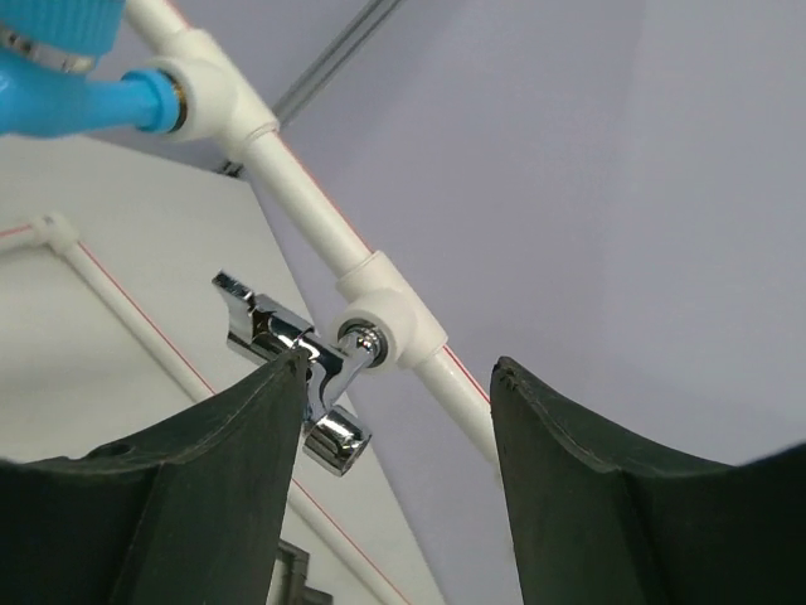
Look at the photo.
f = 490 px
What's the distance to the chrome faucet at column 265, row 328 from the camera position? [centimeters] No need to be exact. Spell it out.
Twenty-one centimetres
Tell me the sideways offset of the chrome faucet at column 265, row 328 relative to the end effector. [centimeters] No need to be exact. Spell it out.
Six centimetres to the left
